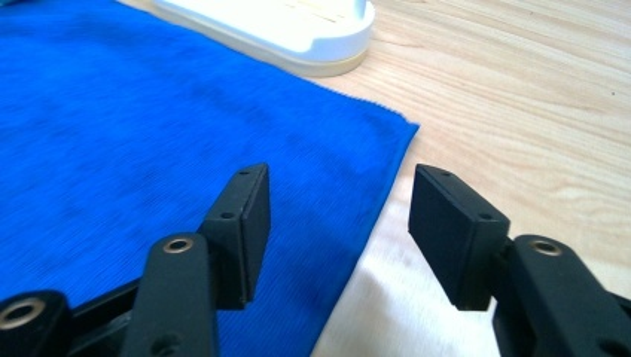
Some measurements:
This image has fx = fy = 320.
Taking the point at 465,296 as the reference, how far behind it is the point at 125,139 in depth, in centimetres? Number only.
8.1
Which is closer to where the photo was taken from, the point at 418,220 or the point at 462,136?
point at 418,220
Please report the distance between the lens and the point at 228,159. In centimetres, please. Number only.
15.5
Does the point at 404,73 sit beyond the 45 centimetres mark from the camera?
No.
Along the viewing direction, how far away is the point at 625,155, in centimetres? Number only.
17.1
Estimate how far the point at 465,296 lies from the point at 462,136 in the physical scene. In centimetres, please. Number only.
11.7
